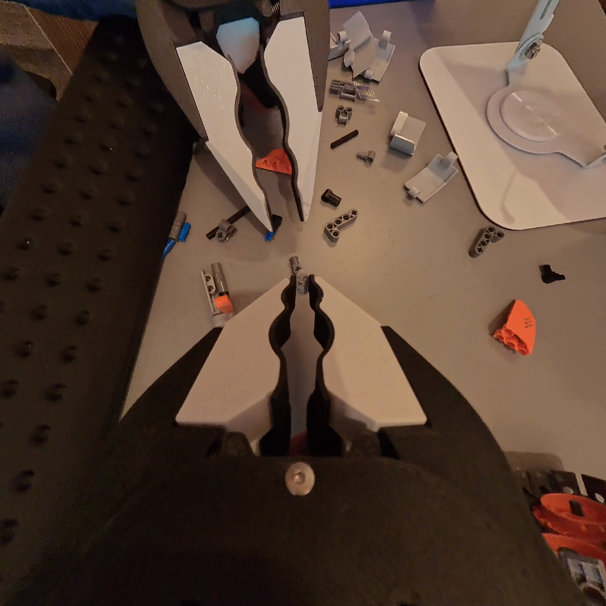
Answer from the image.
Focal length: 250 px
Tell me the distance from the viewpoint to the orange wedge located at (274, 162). 22.1 cm
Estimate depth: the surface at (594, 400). 18.3 cm
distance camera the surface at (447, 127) 24.5 cm
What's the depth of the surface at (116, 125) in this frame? 19.6 cm
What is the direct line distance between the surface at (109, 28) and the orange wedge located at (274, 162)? 18.6 cm
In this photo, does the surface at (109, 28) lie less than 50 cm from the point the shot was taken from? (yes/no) yes
